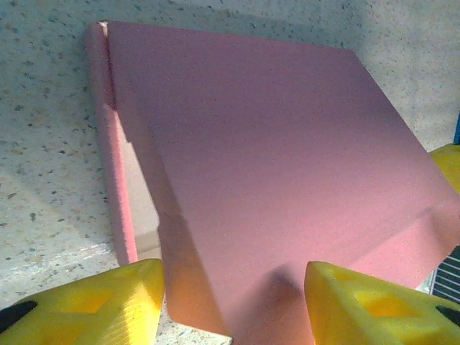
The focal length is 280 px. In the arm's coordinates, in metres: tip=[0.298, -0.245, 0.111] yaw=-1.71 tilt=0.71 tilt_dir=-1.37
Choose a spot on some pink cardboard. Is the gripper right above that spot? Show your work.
Pink cardboard: pixel (282, 163)
Where the gripper would land: (233, 274)
Offset right in the image ≈ 0.043 m
Offset up in the image ≈ 0.029 m
Image right, in the arm's axes = (cos(yaw), sin(yaw)) = (cos(-1.71), sin(-1.71)) = (-0.139, -0.990)
Image up, in the arm's axes = (-sin(yaw), cos(yaw)) = (0.990, -0.139)
Move = offset right × image right + offset up × image up = 0.043 × (-0.139, -0.990) + 0.029 × (0.990, -0.139) = (0.023, -0.047) m
Target = tip + move = (0.298, -0.245) + (0.023, -0.047) = (0.321, -0.292) m
Distance to move = √(0.023² + (-0.047)²) = 0.052 m
Lined up (within 0.02 m)? 0.052 ≥ 0.02, so no
